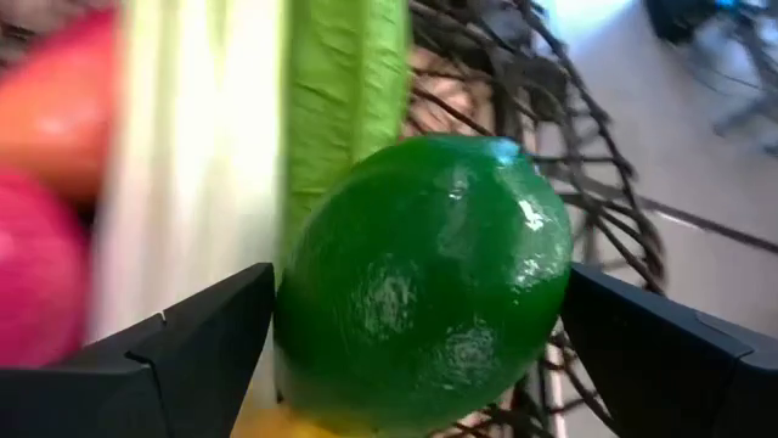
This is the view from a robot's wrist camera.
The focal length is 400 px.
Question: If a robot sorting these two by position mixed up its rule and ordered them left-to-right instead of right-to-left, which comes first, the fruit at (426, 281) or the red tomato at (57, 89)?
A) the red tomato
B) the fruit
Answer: A

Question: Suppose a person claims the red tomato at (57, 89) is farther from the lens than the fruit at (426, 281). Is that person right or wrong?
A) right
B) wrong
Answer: A

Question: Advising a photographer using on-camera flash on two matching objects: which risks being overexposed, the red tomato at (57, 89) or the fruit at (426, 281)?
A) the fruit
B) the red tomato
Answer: A

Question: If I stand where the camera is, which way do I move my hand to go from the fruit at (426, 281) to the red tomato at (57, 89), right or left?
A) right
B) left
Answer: B

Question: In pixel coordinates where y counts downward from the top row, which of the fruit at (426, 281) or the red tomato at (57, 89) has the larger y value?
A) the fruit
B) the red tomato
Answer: A

